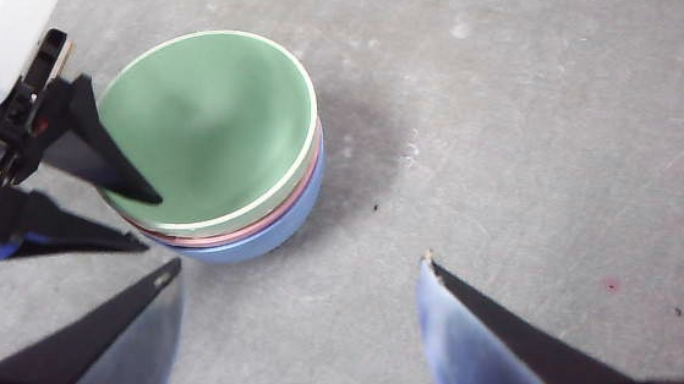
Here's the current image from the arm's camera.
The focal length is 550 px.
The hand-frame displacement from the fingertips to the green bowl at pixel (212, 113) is 6.6 centimeters left, 4.0 centimeters down and 28.3 centimeters forward.
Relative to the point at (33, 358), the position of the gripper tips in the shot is higher.
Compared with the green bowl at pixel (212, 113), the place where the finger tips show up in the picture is lower.
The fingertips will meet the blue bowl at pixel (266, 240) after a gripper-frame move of 2.2 centimeters left, 9.8 centimeters down and 19.3 centimeters forward.
